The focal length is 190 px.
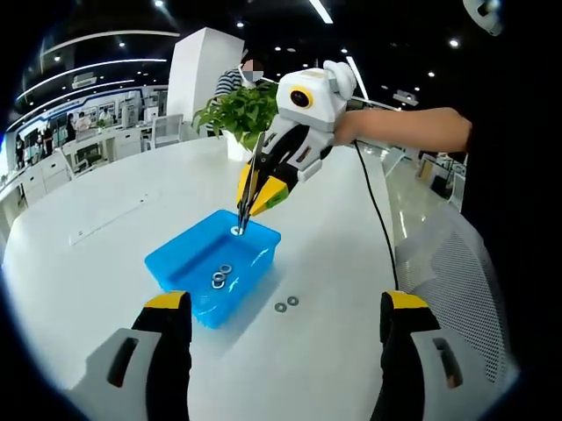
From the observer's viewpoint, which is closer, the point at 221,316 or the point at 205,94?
the point at 221,316

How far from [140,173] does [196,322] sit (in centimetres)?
62.6

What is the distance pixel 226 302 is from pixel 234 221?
15.5 cm

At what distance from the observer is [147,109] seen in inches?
88.88

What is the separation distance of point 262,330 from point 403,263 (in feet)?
1.050

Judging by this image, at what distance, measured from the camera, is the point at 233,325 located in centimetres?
18.8

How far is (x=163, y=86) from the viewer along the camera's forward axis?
11.812 feet

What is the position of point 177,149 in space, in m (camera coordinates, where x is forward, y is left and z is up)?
(0.843, 0.575, 0.334)

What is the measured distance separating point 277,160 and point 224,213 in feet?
0.470

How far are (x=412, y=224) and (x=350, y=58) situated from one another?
12.278 ft

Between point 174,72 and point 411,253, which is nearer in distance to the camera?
point 411,253

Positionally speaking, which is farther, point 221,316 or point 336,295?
point 336,295

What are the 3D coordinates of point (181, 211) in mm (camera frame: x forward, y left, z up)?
(375, 233, -1)

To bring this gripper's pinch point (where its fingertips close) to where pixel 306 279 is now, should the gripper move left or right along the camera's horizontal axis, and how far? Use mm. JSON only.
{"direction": "right", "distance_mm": 30}

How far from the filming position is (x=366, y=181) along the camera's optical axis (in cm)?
76.0

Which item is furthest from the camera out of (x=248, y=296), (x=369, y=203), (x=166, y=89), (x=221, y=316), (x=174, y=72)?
(x=166, y=89)

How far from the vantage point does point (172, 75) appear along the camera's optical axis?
7.717 feet

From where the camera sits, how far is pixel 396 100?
4.224 metres

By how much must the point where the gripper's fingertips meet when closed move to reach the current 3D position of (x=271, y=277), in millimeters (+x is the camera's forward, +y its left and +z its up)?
(152, 23, -42)

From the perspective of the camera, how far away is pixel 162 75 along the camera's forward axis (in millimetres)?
3319

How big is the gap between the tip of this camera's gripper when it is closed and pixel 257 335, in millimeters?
117

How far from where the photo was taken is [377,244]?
37.3 cm

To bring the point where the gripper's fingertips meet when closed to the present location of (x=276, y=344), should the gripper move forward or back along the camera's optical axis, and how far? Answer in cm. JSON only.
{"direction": "forward", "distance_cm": 6.0}

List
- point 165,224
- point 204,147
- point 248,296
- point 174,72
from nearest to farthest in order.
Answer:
point 248,296
point 165,224
point 204,147
point 174,72

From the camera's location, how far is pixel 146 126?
1880 mm

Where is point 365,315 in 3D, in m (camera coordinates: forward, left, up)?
(0.218, -0.117, -0.150)

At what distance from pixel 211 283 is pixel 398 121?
37.3cm
